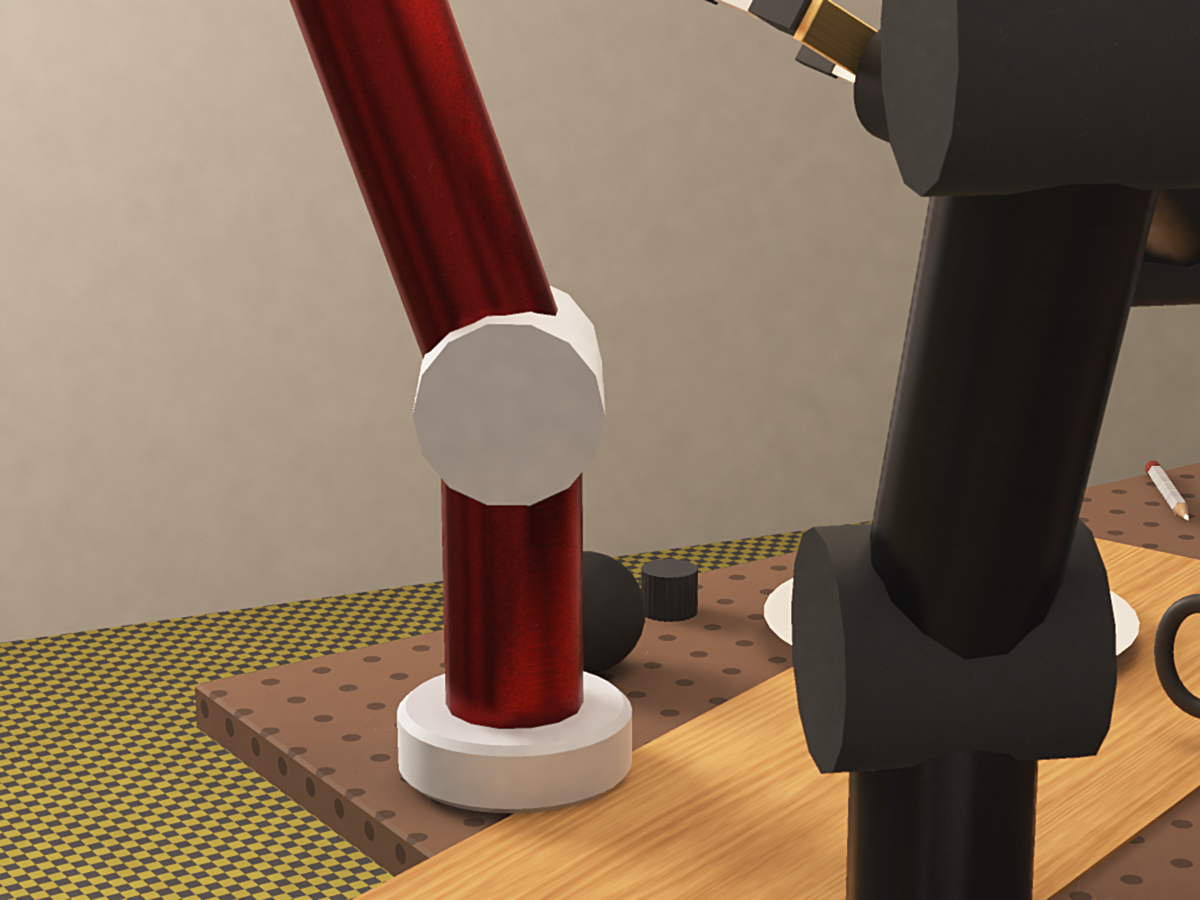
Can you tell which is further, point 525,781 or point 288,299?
point 288,299

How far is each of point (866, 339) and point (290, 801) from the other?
4.682 ft

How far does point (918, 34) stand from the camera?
813 millimetres

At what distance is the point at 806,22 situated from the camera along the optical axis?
119.1 centimetres

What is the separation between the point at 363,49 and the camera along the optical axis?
120.5cm

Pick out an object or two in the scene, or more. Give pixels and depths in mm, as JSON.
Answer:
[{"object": "cap", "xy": [670, 590], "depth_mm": 1544}]

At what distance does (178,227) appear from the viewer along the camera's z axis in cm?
387.6

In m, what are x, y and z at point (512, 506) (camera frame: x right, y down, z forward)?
(-0.041, 0.027, 1.267)

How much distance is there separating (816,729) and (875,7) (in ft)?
10.961

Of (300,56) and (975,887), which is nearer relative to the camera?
(975,887)

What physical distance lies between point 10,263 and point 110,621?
1.849ft

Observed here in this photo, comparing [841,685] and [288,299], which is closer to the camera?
[841,685]

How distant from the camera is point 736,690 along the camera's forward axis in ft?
4.748

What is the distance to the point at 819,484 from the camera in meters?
4.414

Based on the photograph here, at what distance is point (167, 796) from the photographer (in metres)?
3.406

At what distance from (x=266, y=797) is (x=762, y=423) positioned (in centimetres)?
125.8

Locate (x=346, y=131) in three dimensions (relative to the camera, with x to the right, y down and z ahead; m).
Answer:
(-0.116, -0.145, 1.230)

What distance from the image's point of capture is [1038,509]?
908 millimetres
